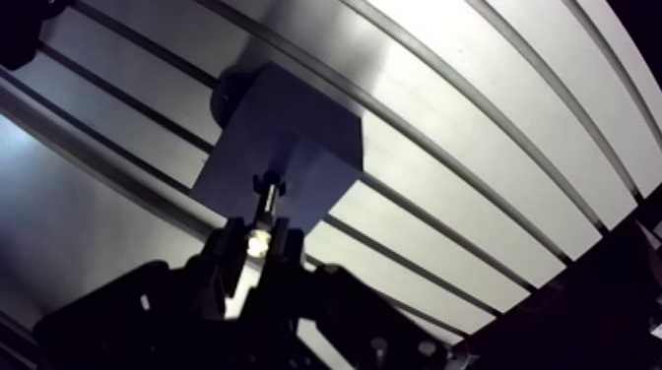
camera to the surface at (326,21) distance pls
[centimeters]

Looks like 21.7 centimeters.

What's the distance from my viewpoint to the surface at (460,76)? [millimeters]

234 millimeters.

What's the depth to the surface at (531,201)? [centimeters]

It's roughly 28.4 centimeters from the lens.

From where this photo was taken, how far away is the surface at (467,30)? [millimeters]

I'd estimate 212 millimeters.

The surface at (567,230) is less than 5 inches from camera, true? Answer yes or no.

no

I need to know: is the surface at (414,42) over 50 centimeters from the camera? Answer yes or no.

no

